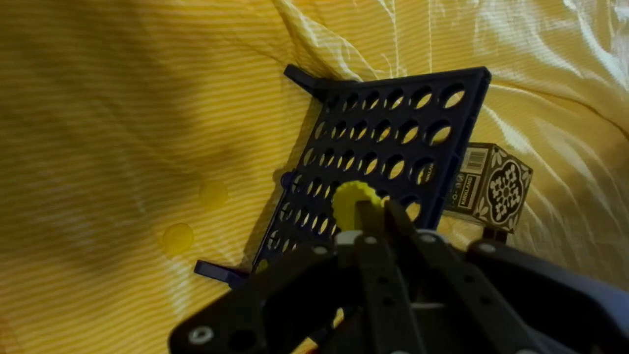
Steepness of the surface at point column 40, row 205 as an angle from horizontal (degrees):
0
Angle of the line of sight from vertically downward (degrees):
34
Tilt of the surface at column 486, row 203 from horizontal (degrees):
1
